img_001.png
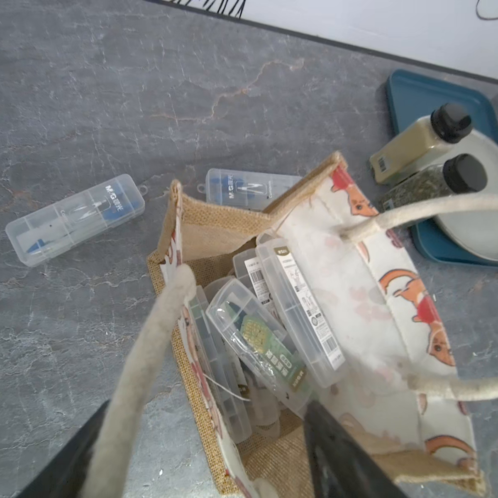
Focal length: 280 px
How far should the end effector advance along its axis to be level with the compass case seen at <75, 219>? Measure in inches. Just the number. 7.7
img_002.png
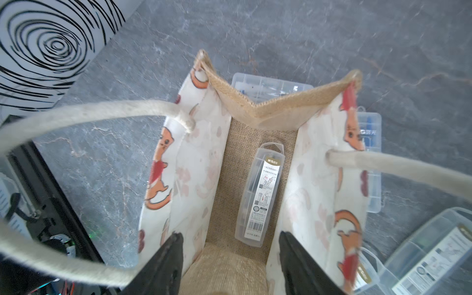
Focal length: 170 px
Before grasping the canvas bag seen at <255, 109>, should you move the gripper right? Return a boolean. True
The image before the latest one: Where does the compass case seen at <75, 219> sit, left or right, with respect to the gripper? left
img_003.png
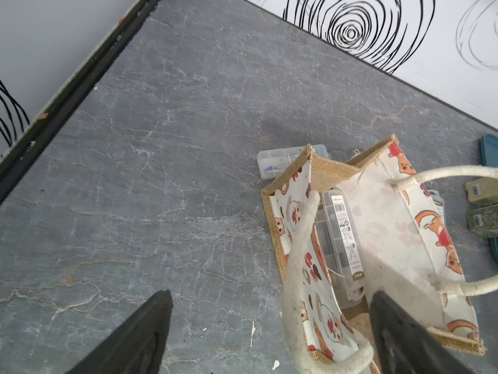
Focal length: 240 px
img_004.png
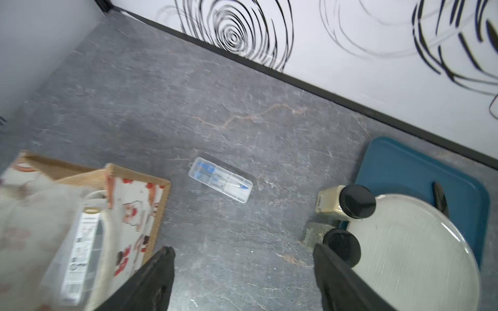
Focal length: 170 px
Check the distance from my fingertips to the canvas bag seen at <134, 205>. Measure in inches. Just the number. 8.8
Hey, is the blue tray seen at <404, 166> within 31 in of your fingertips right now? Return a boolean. True
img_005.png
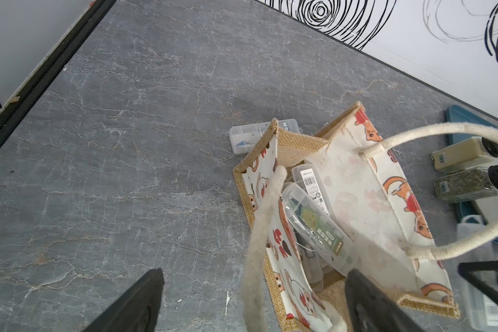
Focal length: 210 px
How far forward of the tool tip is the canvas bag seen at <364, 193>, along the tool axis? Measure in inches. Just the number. 6.7
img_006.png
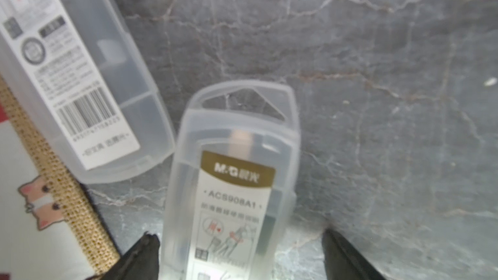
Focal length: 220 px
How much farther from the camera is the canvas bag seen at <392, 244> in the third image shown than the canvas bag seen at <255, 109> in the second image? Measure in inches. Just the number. 7.4
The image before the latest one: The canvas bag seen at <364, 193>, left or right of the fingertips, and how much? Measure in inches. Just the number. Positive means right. 5.8
